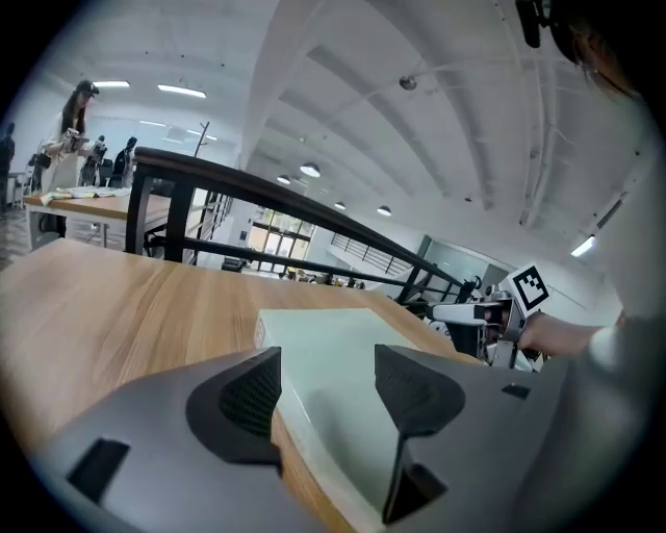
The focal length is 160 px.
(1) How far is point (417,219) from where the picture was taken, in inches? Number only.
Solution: 224.8
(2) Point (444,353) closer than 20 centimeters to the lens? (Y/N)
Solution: N
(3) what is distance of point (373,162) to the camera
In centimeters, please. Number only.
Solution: 459.5
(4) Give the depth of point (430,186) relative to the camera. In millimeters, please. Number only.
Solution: 4650
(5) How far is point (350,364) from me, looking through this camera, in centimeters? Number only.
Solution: 17.1
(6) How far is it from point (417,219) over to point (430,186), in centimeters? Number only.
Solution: 138.2
